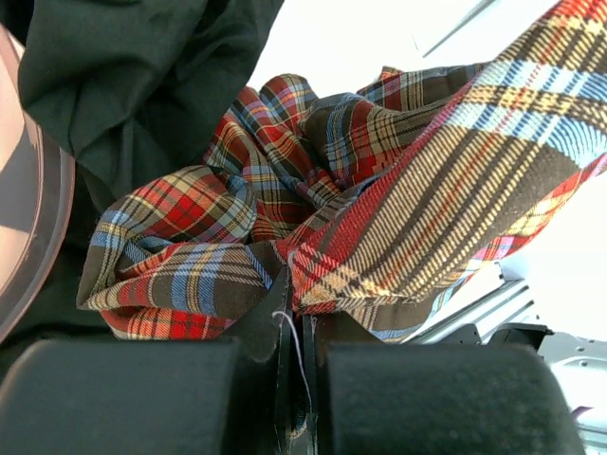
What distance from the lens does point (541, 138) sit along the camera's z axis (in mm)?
70

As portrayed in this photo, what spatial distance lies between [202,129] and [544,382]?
324 mm

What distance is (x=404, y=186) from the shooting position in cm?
7.9

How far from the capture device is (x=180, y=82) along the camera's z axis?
0.948 feet

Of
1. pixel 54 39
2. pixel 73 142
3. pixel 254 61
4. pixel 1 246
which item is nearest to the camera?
pixel 54 39

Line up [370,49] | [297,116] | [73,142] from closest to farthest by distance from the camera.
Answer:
[73,142] < [297,116] < [370,49]

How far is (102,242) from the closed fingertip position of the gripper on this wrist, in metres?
0.102

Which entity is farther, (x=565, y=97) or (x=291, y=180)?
(x=291, y=180)

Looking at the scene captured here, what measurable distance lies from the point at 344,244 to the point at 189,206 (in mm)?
154

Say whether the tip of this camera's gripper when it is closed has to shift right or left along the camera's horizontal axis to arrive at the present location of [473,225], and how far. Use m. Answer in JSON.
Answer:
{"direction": "right", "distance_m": 0.036}

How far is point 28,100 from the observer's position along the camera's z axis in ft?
0.635

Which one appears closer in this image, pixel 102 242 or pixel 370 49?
pixel 102 242

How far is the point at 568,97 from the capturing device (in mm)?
68

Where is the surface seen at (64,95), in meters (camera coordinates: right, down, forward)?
(-0.131, -0.074, 0.199)

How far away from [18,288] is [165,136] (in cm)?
15.0

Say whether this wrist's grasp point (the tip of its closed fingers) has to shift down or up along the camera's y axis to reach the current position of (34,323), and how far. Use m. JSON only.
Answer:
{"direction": "down", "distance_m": 0.037}

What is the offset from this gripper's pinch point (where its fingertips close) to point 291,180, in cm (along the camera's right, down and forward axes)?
(-1.1, -6.8, 20.8)

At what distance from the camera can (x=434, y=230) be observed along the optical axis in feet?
0.252

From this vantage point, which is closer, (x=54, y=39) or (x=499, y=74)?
(x=499, y=74)

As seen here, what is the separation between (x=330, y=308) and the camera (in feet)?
0.320

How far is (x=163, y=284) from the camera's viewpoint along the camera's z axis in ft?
0.461

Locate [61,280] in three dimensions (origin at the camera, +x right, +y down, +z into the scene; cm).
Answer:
(-15.8, 3.2, 23.7)

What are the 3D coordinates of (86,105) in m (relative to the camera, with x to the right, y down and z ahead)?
(-0.122, -0.070, 0.204)

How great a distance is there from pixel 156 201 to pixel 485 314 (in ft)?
1.901

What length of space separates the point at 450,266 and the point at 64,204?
0.232 meters

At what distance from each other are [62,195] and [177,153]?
101mm

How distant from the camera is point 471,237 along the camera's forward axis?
7.5cm
